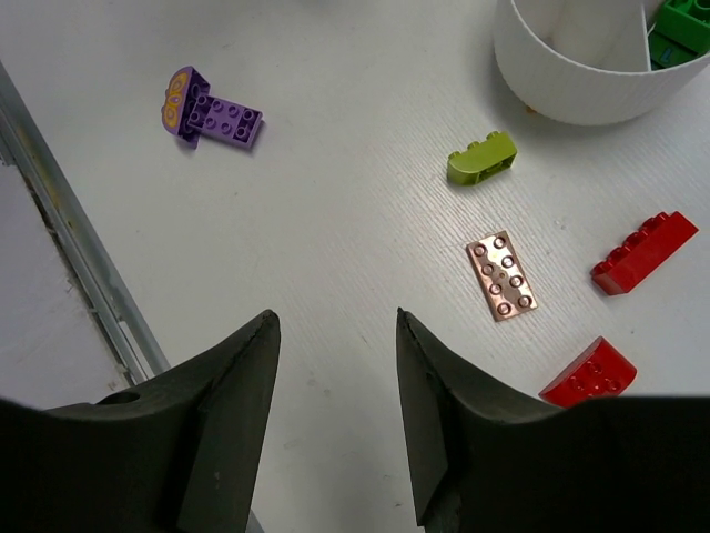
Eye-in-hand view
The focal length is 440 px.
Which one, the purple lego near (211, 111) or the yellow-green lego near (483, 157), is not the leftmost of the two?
the yellow-green lego

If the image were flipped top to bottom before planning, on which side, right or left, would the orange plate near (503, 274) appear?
right

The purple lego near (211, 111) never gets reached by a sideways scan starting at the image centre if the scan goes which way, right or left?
right

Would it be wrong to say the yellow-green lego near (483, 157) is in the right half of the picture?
no

